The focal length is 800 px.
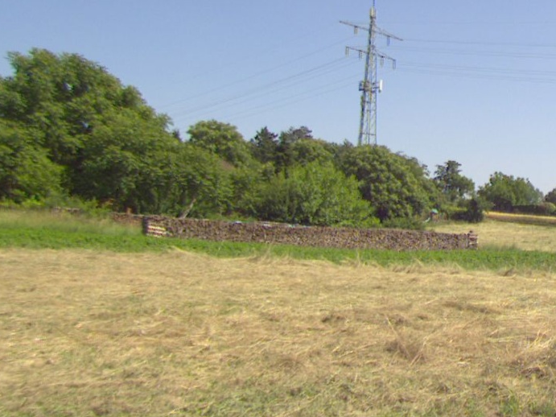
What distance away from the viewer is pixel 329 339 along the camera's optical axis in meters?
9.68

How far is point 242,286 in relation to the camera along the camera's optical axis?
57.2 feet

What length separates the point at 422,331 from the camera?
9768 mm

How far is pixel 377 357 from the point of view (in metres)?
8.56

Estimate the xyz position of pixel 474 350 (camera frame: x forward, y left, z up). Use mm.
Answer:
(8910, -2244, -1574)

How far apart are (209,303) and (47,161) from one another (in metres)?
55.0

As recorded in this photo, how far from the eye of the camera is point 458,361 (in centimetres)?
823

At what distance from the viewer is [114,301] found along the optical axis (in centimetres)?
1389

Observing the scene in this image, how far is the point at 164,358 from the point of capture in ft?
28.7

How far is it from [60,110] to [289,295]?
50427 mm

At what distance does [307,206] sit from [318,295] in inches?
1706

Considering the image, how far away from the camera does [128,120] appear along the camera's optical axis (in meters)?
56.5

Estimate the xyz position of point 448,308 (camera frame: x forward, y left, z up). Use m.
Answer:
(12.66, -2.75, -1.56)

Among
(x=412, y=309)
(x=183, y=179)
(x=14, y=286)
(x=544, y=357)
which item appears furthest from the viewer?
(x=183, y=179)

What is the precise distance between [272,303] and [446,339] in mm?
4787

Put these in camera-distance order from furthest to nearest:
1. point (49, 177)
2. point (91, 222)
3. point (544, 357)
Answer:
point (49, 177)
point (91, 222)
point (544, 357)

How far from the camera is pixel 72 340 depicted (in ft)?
32.1

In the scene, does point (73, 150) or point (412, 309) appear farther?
point (73, 150)

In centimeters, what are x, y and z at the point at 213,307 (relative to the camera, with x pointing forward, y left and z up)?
(1290, 94, -150)

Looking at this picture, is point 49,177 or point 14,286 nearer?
point 14,286

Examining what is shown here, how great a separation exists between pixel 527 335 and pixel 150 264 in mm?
14598

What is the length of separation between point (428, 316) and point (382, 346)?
124 inches
